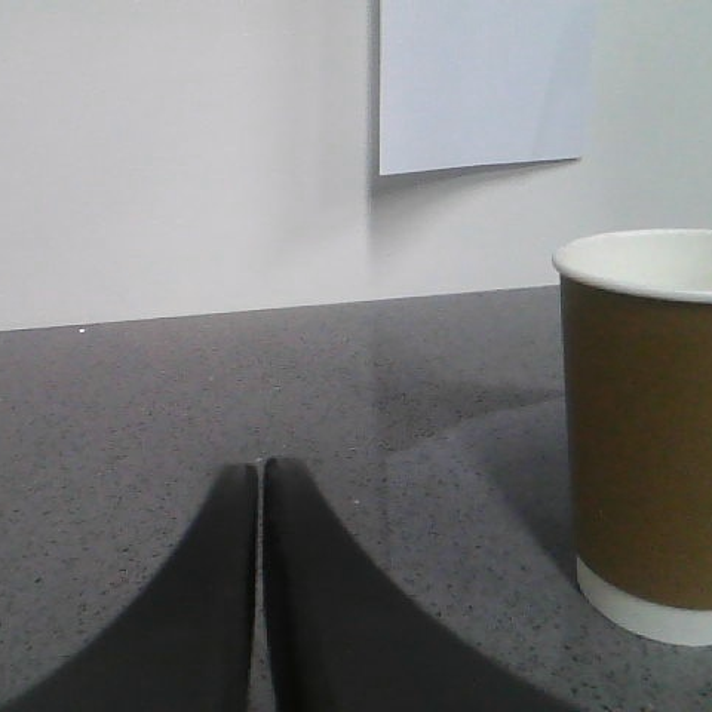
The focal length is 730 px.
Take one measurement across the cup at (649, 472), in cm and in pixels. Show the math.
True size ~ 14.6 cm
Edge pixels: (649, 230), (649, 637)
Size in pixels = 637 - 230 = 407 px
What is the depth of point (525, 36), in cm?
58.1
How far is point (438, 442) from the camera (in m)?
0.400
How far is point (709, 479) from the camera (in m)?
0.228
